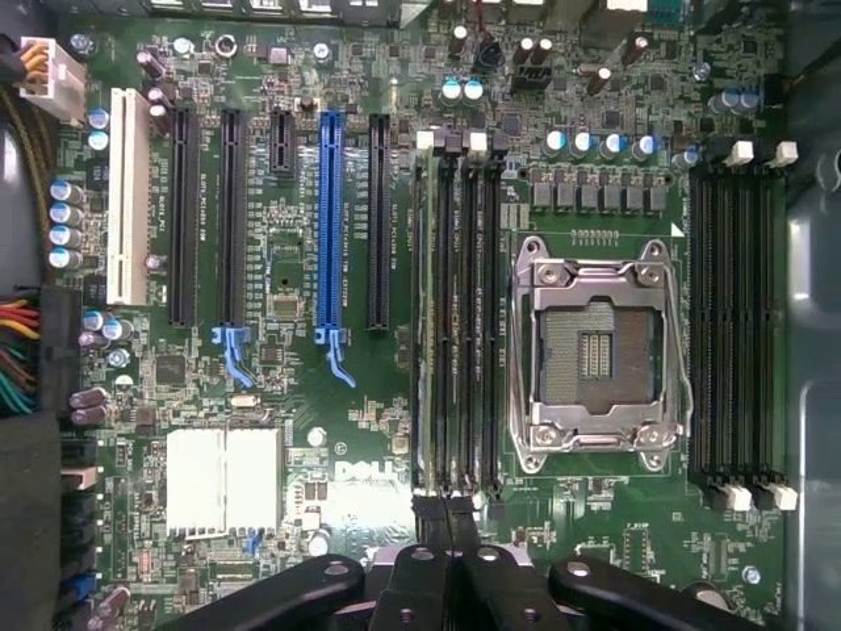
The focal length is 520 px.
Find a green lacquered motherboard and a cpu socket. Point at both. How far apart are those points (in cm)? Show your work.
Green lacquered motherboard: at (200, 447), depth ≈ 21.3 cm
Cpu socket: at (597, 384), depth ≈ 22.8 cm
Gap in the image plane ≈ 17.1 cm
Depth gap = 22.8 - 21.3 = 1.5 cm
Distance = √(gap in the image plane² + depth gap²) = √(17.1² + 1.5²) = 17.2 cm
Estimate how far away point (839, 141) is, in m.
0.21
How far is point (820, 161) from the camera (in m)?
0.22
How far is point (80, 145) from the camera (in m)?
0.22
